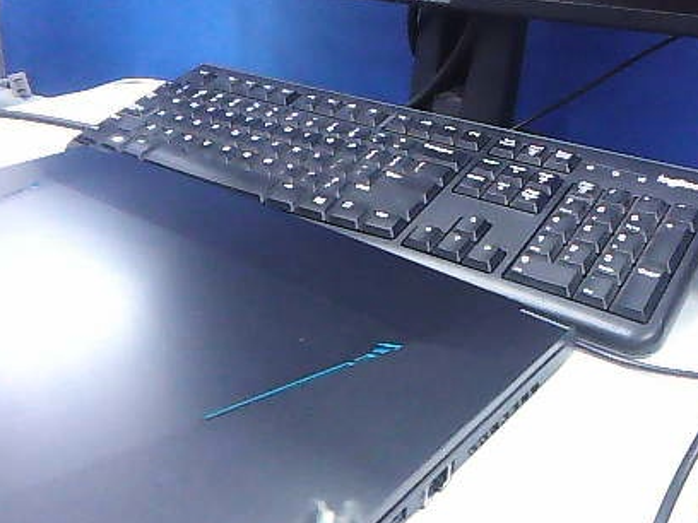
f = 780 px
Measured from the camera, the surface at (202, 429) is 0.275 m away.
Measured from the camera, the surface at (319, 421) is 0.279 m away.
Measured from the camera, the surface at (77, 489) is 0.251 m away.
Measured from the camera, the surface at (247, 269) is 0.379 m away.
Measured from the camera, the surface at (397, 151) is 0.509 m away.
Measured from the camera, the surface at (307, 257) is 0.391 m away.
